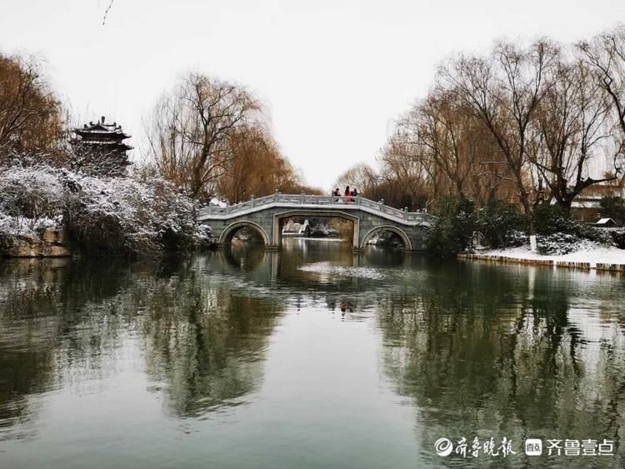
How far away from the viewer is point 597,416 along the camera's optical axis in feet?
18.8

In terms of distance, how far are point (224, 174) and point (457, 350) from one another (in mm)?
31100

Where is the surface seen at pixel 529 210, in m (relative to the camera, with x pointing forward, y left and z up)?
(29.08, -10.07, 1.12)

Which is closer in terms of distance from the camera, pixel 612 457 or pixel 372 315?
pixel 612 457

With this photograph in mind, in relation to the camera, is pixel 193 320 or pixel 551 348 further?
pixel 193 320

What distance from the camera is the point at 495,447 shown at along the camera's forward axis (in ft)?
16.3

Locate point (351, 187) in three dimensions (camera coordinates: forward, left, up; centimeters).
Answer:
(7388, -457, 560)

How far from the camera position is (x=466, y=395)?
6.29 metres

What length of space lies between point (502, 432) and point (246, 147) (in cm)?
3264

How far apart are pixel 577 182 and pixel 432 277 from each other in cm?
1476

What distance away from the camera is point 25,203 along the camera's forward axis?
70.5ft

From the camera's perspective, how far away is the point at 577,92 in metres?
29.0

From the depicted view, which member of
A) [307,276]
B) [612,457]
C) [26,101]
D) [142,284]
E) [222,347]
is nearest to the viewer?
[612,457]

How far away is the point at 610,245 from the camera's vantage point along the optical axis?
2936 cm

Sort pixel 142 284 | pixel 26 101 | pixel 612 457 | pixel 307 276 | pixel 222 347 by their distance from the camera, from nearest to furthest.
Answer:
pixel 612 457, pixel 222 347, pixel 142 284, pixel 307 276, pixel 26 101

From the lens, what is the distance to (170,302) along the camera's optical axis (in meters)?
12.1

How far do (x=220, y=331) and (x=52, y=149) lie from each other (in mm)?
19012

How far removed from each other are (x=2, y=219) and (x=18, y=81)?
8713mm

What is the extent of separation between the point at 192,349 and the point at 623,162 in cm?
2728

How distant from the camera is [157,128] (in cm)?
3716

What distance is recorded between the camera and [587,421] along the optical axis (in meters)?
5.59

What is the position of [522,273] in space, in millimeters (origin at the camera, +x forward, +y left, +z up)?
(21594, -7251, -1350)
